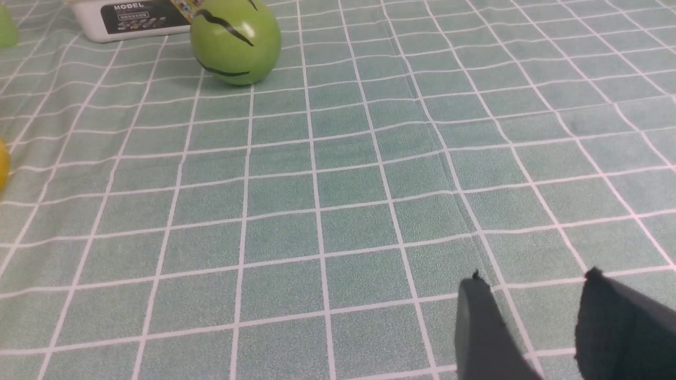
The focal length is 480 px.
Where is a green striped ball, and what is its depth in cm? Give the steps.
Location: (235, 41)
Edges: (190, 42), (281, 42)
Span in the image = 281 - 190 = 91 px
Physical span ≈ 7.6 cm
Depth = focal length * physical span / span in the image = 480 * 7.6 / 91 = 40.1 cm
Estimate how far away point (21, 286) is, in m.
0.287
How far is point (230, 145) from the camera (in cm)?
37.8
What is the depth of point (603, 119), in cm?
37.0
